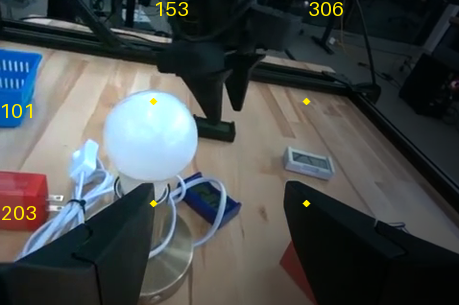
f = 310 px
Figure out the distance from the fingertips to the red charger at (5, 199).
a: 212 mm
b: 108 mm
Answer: a
